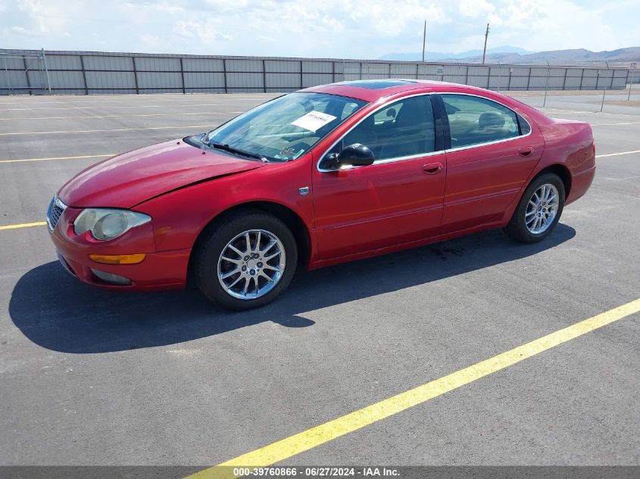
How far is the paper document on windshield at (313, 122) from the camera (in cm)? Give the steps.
Opposite edges: (290, 124), (335, 116)
Real span ≈ 37.7 cm
Apparent span = √((335 - 290)² + (124 - 116)²) = 46 px
Focal length ≈ 530 px
Depth = focal length × real span / apparent span = 530 × 37.7 / 46 = 434.4 cm
